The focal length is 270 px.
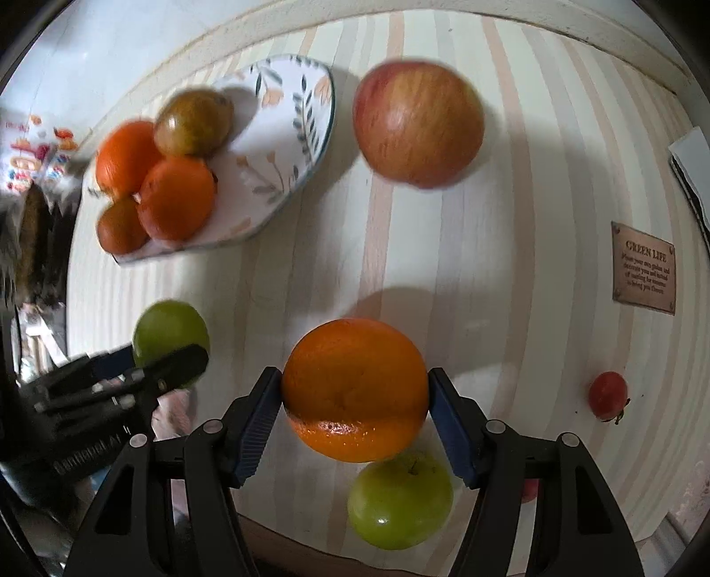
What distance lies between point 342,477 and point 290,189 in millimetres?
173

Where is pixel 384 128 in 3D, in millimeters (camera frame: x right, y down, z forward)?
(12, -67, 91)

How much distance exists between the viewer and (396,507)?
9.7 cm

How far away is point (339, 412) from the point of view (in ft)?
0.30

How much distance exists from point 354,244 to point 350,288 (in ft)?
0.08

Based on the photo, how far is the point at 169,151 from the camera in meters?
0.14

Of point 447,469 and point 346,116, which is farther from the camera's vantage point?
point 346,116

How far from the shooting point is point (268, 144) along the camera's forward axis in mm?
161

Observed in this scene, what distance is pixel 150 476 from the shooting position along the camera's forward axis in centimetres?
4.7

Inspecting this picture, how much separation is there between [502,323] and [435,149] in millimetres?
90

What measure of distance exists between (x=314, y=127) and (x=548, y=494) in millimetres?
201

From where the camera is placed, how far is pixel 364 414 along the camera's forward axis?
0.09 meters

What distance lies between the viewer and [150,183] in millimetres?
132

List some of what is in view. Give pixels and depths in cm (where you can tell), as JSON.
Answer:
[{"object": "red apple", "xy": [417, 124], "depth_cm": 8.6}, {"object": "small red tomato", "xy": [607, 394]}]

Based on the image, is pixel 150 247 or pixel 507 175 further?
pixel 150 247

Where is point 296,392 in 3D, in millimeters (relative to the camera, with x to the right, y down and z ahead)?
(-22, 34, 99)

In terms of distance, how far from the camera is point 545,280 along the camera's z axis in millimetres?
119

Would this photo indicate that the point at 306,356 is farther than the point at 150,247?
No
